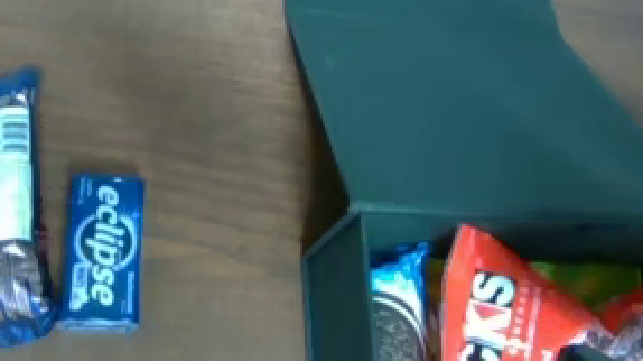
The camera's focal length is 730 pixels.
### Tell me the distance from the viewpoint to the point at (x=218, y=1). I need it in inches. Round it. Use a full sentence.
The camera is separated from the point at (x=218, y=1) by 18 in.

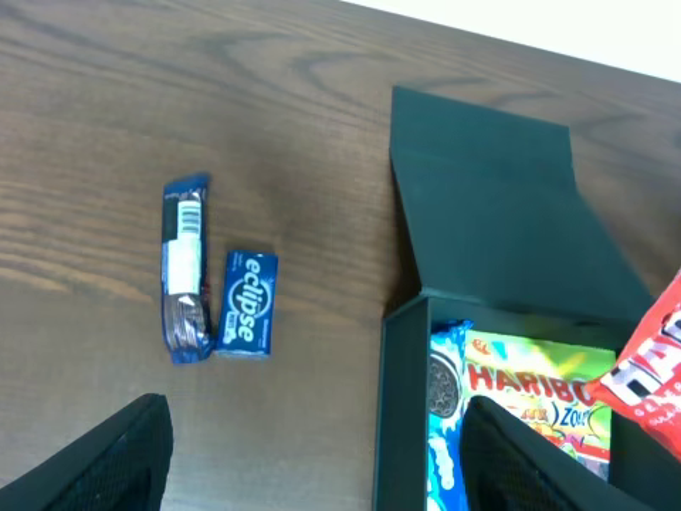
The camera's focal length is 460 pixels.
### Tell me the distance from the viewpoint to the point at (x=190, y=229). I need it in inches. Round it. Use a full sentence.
The camera is separated from the point at (x=190, y=229) by 13 in.

